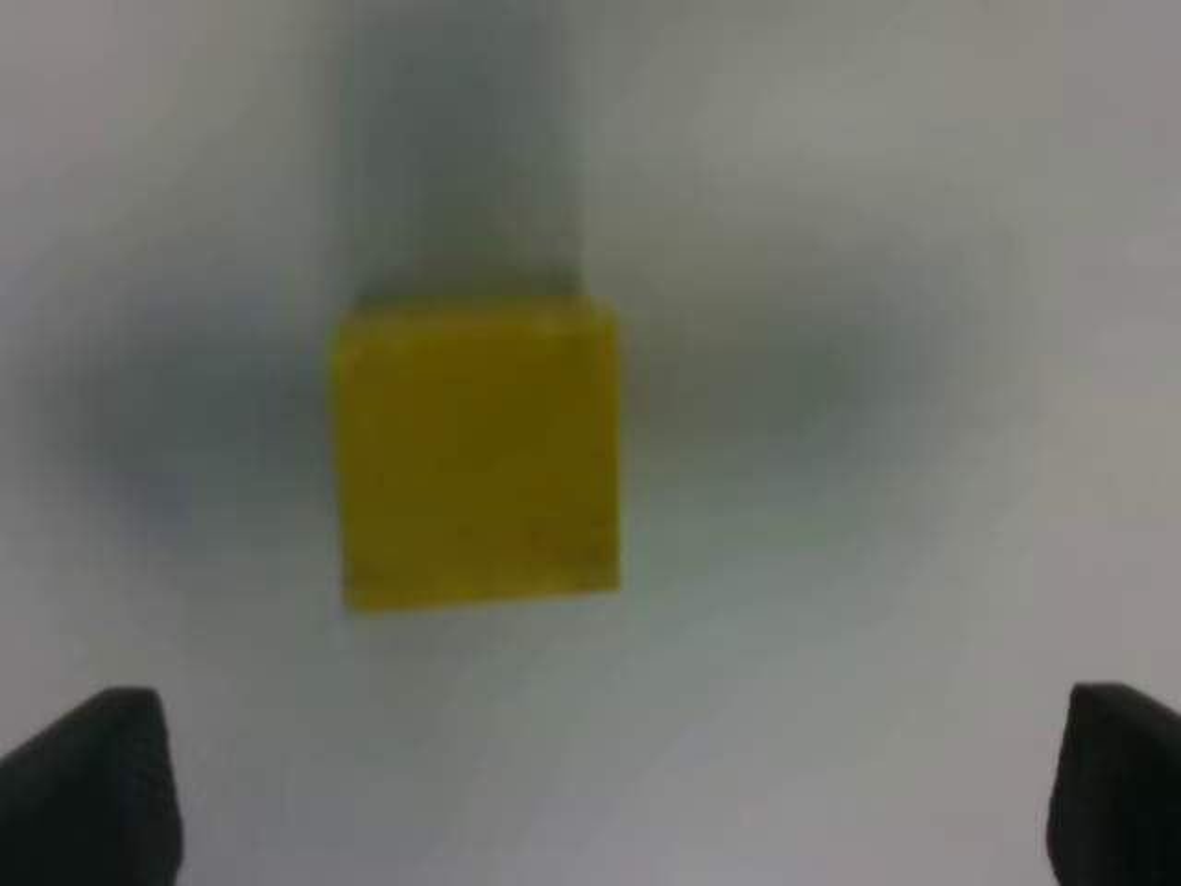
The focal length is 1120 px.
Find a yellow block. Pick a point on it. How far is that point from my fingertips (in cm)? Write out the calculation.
Where the fingertips would meet: pixel (631, 722), depth ≈ 12.4 cm
Yellow block: pixel (477, 469), depth ≈ 15.9 cm
Forward = object depth - fingertip depth = 15.9 - 12.4 = 3.5 cm
Right of the fingertips ≈ -2.1 cm
Down from the fingertips ≈ -2.7 cm
Total distance = √(forward² + right² + down²) = √(3.5² + (-2.1)² + (-2.7)²) = 4.9 cm
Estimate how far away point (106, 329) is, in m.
0.190
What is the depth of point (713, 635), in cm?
21.4
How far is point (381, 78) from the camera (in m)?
0.188
